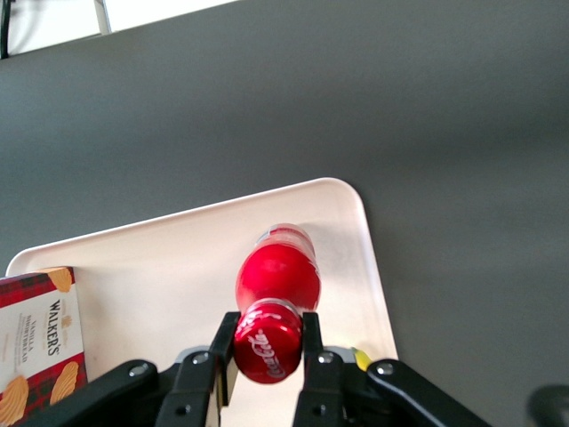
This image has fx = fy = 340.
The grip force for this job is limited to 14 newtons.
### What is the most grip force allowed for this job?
14 newtons

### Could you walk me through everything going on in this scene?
A pale, cream-coloured tray with rounded corners sits on a dark grey surface. On it are a red Coca-Cola bottle and, at the left, a red tartan Walkers box with shortbread pictured on it. Black gripper fingers reach in from the bottom of the view, and a bit of something yellow peeks out behind the right one.

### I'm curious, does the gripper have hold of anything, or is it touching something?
Its fingers are on either side of a red Coca-Cola bottle and appear to be gripping it.

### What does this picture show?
It shows a black gripper at a red Coca-Cola bottle over a pale tray that also has a Walkers box on it, all on a dark grey surface.

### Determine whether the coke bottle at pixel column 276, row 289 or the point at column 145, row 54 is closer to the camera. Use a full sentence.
Weighing the coke bottle at pixel column 276, row 289 against the point at column 145, row 54 for camera distance, the nearer is the coke bottle at pixel column 276, row 289.

